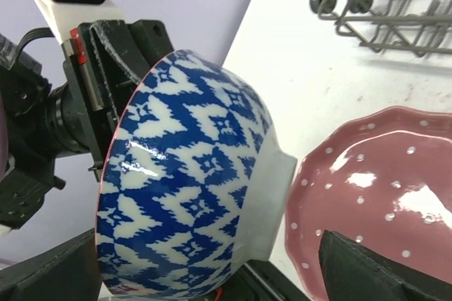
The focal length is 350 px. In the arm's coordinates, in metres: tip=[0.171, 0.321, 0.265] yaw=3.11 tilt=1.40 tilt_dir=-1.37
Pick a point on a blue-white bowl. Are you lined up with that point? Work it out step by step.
Blue-white bowl: at (191, 211)
Spot straight below the gripper: (213, 235)
Error right in the image ≈ 0.023 m, ignoring height (the point only appears left of the landing spot because of the viewpoint)
Error up in the image ≈ -0.001 m
Image right, in the arm's axes = (cos(yaw), sin(yaw)) = (cos(3.11), sin(3.11)) = (-1.000, 0.032)
Image up, in the arm's axes = (-sin(yaw), cos(yaw)) = (-0.032, -1.000)
Move = error right × image right + error up × image up = 0.023 × (-1.000, 0.032) + (-0.001) × (-0.032, -1.000) = (-0.023, 0.002) m
Goal = tip + move = (0.171, 0.321) + (-0.023, 0.002) = (0.148, 0.323) m
Distance to move = √((-0.023)² + 0.002²) = 0.023 m
Lined up (within 0.02 m)? 0.023 ≥ 0.02, so no
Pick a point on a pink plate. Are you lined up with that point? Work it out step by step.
Pink plate: at (406, 184)
Spot straight below the gripper: (213, 235)
Error right in the image ≈ -0.003 m
Error up in the image ≈ 0.086 m
Image right, in the arm's axes = (cos(yaw), sin(yaw)) = (cos(3.11), sin(3.11)) = (-1.000, 0.032)
Image up, in the arm's axes = (-sin(yaw), cos(yaw)) = (-0.032, -1.000)
Move = error right × image right + error up × image up = -0.003 × (-1.000, 0.032) + 0.086 × (-0.032, -1.000) = (0.000, -0.086) m
Goal = tip + move = (0.171, 0.321) + (0.000, -0.086) = (0.171, 0.235) m
Distance to move = √(0.000² + (-0.086)²) = 0.086 m
Lined up (within 0.02 m)? 0.086 ≥ 0.02, so no
